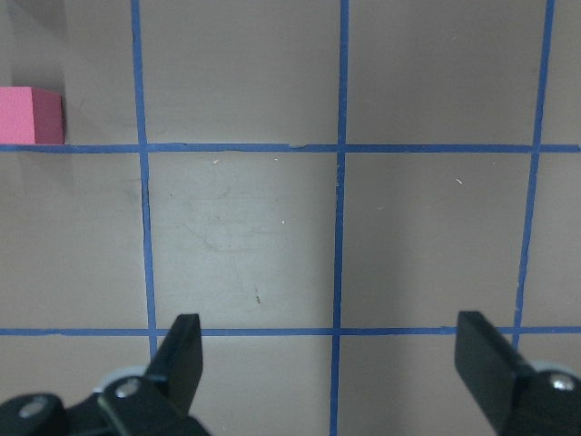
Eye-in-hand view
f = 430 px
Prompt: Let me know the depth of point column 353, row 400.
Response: 0.571 meters

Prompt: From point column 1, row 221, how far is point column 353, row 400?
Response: 0.504 meters

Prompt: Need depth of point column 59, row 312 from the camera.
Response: 0.541 meters

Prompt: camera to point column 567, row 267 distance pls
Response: 0.545 meters

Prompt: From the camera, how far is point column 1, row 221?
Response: 0.520 meters

